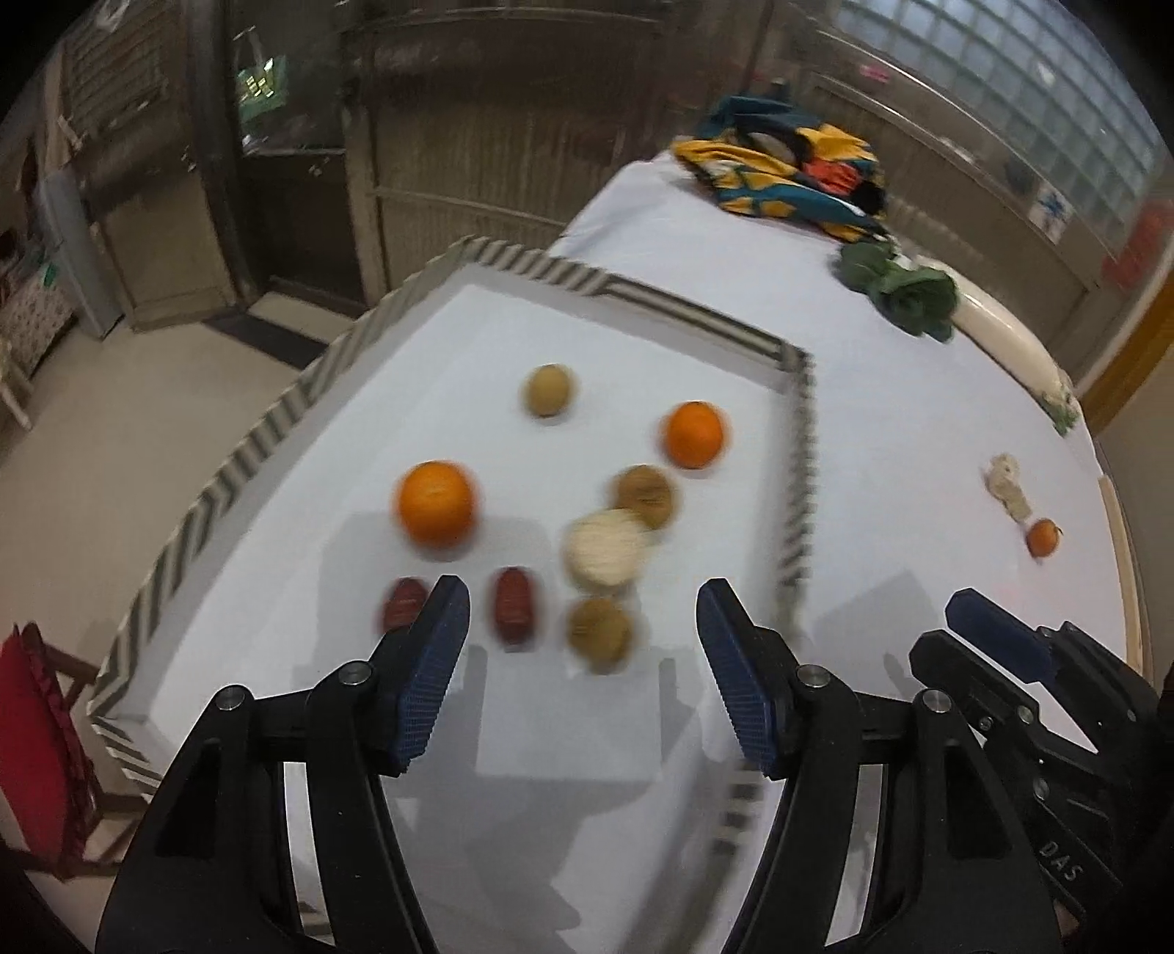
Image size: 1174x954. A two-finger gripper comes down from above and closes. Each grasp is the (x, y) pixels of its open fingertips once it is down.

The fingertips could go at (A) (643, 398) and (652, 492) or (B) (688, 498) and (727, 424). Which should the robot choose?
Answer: B

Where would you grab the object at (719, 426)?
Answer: [[622, 432], [750, 458]]

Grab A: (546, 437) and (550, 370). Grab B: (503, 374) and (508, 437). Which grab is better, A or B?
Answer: A

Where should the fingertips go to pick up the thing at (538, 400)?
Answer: [[547, 360], [561, 449]]

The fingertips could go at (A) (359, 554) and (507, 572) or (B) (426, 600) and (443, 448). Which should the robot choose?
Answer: B

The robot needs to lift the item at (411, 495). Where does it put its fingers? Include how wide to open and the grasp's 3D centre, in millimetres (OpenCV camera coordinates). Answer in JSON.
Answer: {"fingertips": [[376, 536], [503, 501]], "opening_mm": 55, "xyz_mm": [-57, 16, 176]}

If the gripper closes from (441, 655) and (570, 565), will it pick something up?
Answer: No

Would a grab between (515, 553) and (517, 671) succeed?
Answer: Yes

